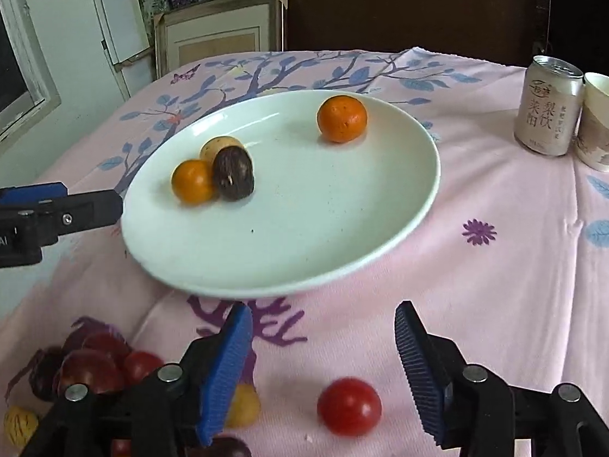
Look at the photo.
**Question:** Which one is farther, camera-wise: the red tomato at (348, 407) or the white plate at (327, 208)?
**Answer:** The white plate.

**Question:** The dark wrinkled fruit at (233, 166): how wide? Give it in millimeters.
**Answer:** 32 mm.

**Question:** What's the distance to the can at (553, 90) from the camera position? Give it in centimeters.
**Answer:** 23.2 cm.

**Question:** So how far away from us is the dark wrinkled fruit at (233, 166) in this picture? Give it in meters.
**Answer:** 0.249 m.

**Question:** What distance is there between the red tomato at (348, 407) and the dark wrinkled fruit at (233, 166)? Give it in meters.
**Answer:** 0.189 m.

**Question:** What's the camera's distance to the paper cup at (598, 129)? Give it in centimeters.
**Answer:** 22.7 cm.

